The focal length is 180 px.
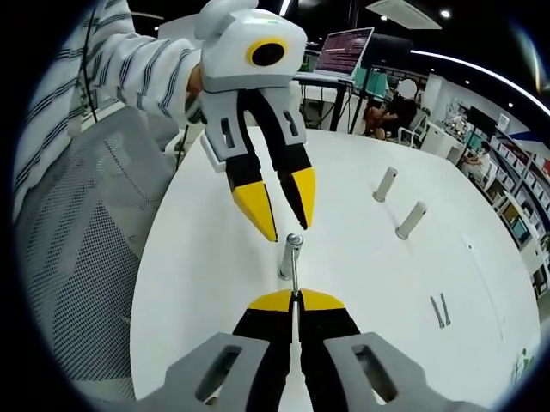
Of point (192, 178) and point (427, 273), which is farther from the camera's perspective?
point (192, 178)

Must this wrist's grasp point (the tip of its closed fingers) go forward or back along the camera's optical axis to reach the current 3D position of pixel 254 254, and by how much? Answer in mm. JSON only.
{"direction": "forward", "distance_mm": 74}

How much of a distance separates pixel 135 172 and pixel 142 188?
28 mm

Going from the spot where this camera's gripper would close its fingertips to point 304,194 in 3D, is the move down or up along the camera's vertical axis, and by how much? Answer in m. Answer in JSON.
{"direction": "up", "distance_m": 0.074}

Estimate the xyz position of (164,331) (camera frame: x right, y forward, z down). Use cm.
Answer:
(-11.8, 11.6, 11.8)

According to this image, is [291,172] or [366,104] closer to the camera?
[291,172]

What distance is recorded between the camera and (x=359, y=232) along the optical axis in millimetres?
241

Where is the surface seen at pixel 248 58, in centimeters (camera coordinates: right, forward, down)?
(-2.5, 8.6, -9.9)

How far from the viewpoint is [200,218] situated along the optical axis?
0.23 m

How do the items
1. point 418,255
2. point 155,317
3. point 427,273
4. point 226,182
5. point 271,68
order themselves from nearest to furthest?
point 271,68 → point 155,317 → point 427,273 → point 418,255 → point 226,182

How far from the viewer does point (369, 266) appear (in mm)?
202

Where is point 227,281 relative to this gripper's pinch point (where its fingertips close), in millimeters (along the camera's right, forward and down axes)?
(-65, 45, 12)

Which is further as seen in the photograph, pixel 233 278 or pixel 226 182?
pixel 226 182

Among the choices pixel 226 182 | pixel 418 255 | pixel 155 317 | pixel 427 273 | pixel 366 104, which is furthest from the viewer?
pixel 366 104

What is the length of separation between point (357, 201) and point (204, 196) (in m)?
0.25

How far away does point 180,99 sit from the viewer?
131 mm

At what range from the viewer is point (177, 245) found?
191 mm

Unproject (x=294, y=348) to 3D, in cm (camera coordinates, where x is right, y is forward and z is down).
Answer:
(0.7, 12.9, 12.5)

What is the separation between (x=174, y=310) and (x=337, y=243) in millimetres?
204

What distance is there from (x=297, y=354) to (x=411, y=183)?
1.440 feet

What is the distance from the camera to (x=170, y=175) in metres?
0.29

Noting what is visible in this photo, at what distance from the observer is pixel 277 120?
13.6 centimetres

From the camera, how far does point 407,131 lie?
5.413 feet

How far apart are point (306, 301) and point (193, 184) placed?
264mm

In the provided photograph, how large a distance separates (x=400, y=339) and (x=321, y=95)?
2.06 m

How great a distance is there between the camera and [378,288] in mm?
180

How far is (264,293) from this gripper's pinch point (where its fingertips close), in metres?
0.05
